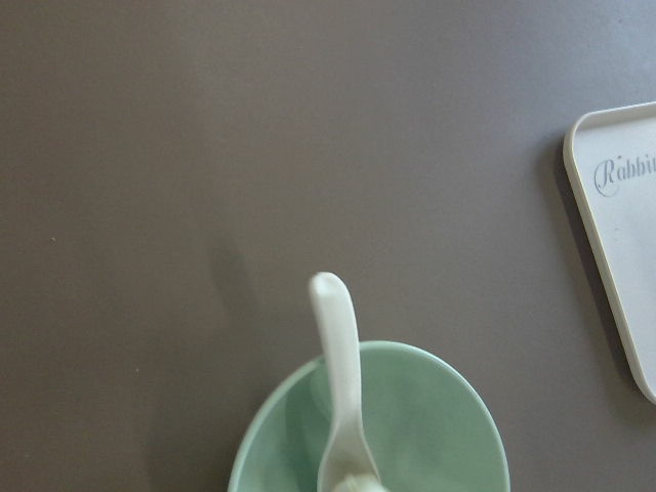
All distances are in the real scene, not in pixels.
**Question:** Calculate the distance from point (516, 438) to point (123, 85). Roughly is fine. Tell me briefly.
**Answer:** Straight-line distance, point (516, 438) to point (123, 85): 31 centimeters.

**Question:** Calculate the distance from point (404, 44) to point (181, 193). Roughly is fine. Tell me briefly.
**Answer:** Straight-line distance, point (404, 44) to point (181, 193): 18 centimeters.

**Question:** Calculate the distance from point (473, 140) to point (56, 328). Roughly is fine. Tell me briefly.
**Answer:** Straight-line distance, point (473, 140) to point (56, 328): 27 centimeters.

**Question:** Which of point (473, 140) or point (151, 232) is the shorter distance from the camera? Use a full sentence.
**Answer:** Comparing how far point (473, 140) and point (151, 232) are from the camera, the nearer is point (151, 232).

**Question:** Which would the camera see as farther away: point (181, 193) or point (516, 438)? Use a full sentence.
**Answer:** Of point (181, 193) and point (516, 438), the one sitting further away is point (516, 438).

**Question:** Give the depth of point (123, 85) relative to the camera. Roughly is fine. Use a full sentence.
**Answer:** In this image, the depth of point (123, 85) is roughly 26 centimeters.

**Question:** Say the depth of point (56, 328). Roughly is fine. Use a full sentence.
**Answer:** Judging by eye, point (56, 328) is 23 centimeters from the camera.

